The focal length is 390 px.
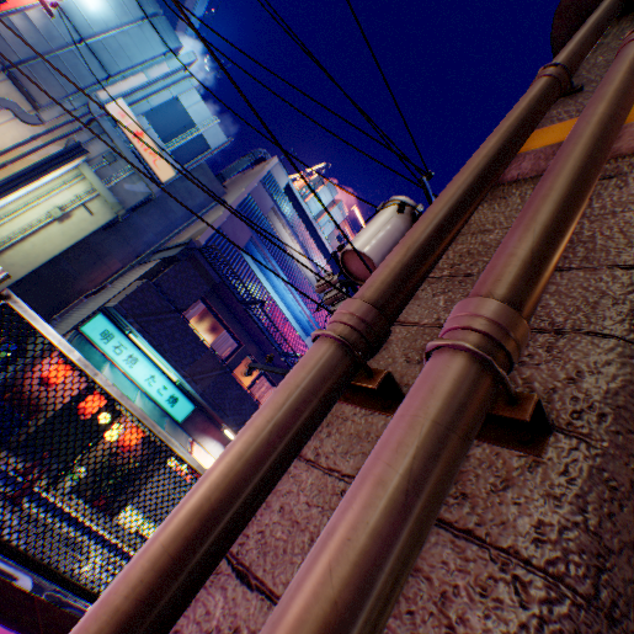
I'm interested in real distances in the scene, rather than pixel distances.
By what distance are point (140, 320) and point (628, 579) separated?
40.3ft

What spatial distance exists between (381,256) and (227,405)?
913cm

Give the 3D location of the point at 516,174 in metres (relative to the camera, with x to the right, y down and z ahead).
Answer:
(1.32, -0.94, 2.53)

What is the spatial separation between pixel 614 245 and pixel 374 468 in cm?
145

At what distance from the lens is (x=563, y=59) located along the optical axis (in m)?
2.86

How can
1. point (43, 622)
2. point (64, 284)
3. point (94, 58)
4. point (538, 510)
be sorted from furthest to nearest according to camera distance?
point (64, 284)
point (94, 58)
point (43, 622)
point (538, 510)

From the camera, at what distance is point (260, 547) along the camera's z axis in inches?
54.1

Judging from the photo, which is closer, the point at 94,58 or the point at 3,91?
the point at 3,91

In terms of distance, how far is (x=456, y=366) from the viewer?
103cm

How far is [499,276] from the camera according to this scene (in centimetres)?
122

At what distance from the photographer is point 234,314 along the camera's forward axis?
1500 cm

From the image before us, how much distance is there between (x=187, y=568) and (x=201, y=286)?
12484 millimetres

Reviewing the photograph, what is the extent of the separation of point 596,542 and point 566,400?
0.39 metres

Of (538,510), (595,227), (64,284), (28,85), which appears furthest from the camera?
(64,284)

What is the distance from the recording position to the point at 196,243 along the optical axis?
41.8 ft

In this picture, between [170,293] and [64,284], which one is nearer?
[170,293]

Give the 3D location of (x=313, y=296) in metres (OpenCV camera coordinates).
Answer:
(-0.15, -1.04, 19.52)

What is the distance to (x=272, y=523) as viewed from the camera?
1.42 meters

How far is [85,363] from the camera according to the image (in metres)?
2.94

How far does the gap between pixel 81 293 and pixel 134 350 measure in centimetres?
487

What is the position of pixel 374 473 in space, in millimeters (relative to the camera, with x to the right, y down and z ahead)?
(134, 357, 899)

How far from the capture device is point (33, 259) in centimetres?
1252

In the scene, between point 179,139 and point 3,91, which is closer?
point 3,91
